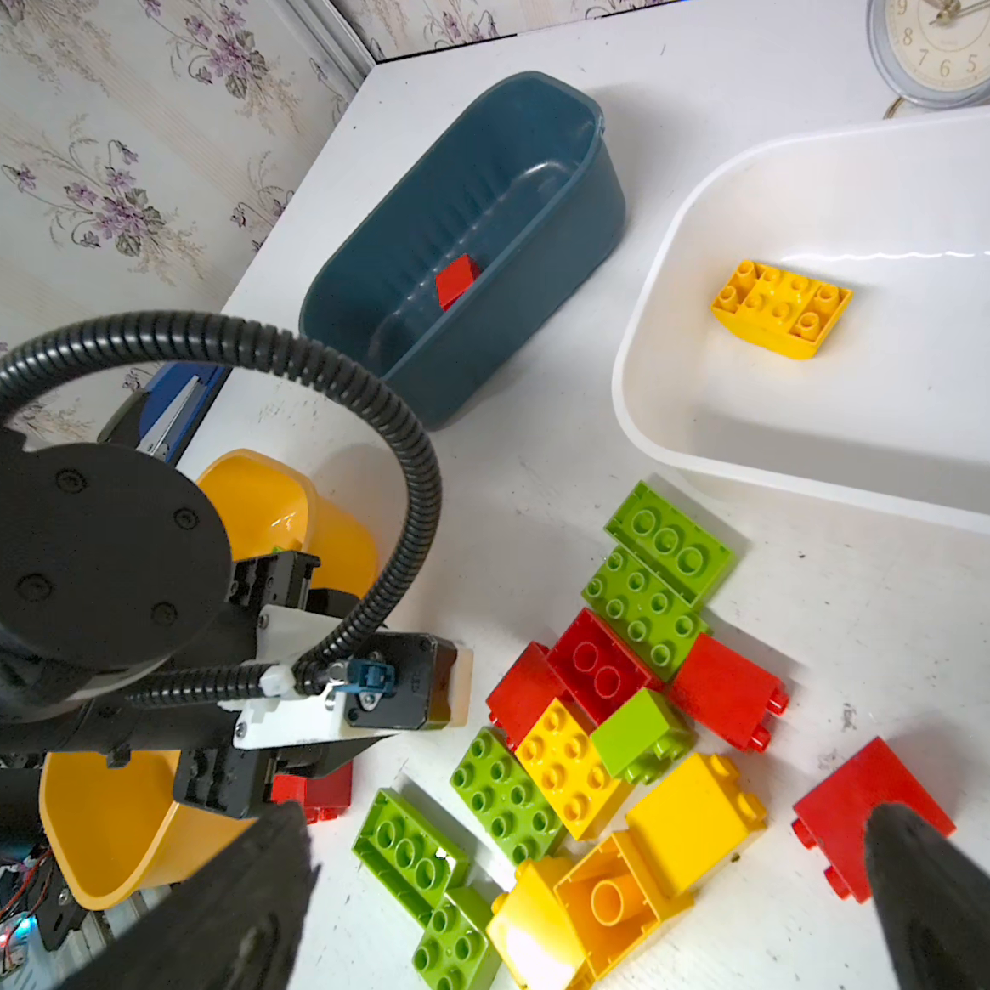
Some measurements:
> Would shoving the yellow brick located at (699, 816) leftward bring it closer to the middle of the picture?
yes
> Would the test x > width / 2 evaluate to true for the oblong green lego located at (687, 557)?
yes
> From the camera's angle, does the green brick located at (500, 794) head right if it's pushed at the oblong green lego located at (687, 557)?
yes
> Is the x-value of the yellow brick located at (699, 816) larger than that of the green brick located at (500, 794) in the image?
yes
